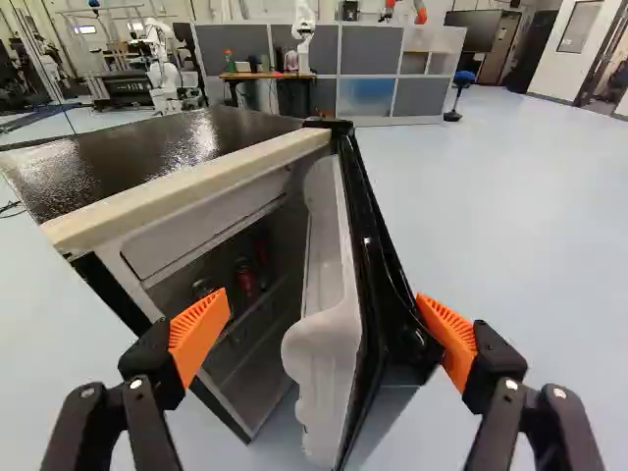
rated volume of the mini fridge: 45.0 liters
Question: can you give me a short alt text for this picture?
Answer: a two-fingered gripper with orange pads reaches around the open door of a small fridge in a robotics lab.

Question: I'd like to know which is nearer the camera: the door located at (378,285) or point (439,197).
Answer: The door located at (378,285).

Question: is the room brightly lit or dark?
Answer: brightly lit

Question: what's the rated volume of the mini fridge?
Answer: 45.0 liters

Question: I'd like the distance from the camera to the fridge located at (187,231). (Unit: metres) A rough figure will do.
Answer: 0.4 m.

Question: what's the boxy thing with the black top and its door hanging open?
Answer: a mini fridge

